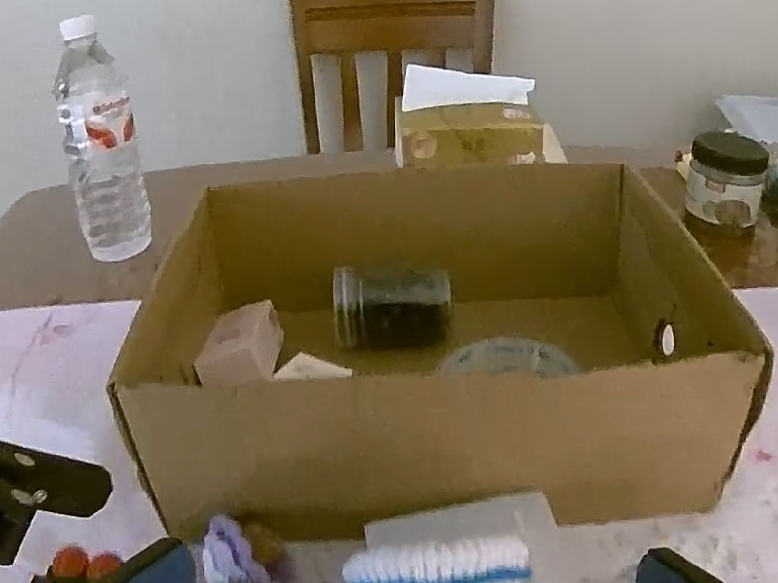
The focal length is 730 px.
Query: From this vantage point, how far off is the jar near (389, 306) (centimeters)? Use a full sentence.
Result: Along the camera's viewing axis, the jar near (389, 306) is 43.7 cm out.
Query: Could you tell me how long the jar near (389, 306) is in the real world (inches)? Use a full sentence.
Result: The maximum extent of the jar near (389, 306) is roughly 2.8 in.
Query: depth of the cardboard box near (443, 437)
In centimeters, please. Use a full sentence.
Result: The camera is separated from the cardboard box near (443, 437) by 29.8 cm.
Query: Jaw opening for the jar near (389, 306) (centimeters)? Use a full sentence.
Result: Width-wise, the jar near (389, 306) comes in at 5.0 cm.
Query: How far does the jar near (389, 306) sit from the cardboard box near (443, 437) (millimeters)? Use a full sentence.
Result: The estimated distance from the jar near (389, 306) to the cardboard box near (443, 437) is 157 mm.
